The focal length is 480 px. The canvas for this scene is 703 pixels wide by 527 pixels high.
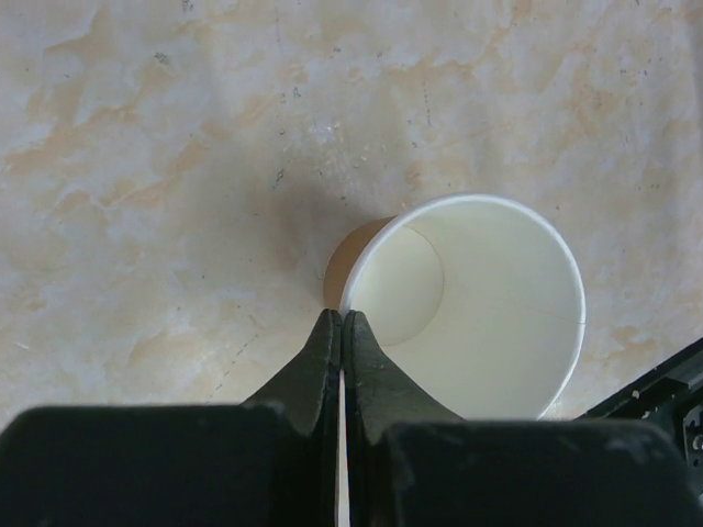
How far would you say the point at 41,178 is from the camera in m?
0.184

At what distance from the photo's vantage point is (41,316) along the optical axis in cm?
19.4

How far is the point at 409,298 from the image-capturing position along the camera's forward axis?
0.231m

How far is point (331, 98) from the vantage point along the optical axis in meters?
0.225

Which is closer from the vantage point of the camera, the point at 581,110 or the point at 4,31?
the point at 4,31

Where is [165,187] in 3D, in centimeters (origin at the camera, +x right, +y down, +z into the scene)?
(-8.1, -3.3, 20.3)

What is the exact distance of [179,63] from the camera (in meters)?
0.196

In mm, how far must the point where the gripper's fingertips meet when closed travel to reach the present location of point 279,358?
102

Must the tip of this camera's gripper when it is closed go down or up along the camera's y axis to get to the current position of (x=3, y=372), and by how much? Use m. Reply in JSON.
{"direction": "down", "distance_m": 0.026}

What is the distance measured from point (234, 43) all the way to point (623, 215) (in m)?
0.268

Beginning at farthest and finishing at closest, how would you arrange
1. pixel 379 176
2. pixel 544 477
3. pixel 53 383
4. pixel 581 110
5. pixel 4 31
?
pixel 581 110
pixel 379 176
pixel 53 383
pixel 4 31
pixel 544 477

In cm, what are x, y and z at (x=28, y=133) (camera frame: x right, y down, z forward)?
(-12.5, -5.0, 18.0)

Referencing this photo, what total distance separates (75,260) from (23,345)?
0.041 metres

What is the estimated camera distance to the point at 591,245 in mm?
313

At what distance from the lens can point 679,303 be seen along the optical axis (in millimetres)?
363

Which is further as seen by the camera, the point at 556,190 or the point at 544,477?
the point at 556,190

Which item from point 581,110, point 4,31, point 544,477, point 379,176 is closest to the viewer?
point 544,477

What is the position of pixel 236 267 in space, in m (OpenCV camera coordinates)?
(-0.054, 0.002, 0.223)

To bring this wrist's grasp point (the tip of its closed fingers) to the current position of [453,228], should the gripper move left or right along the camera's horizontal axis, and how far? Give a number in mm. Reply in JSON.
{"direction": "right", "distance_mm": 44}

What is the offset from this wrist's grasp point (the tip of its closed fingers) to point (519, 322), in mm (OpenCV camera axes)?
(68, 4, 37)

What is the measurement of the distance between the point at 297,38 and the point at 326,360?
6.55 inches

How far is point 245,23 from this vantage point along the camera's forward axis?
203 mm

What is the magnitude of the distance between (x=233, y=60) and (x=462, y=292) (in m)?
0.144

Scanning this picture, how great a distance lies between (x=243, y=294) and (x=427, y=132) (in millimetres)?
126

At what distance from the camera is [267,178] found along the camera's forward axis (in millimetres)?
220

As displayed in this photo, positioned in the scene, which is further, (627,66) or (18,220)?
(627,66)

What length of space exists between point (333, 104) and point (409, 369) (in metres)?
0.129
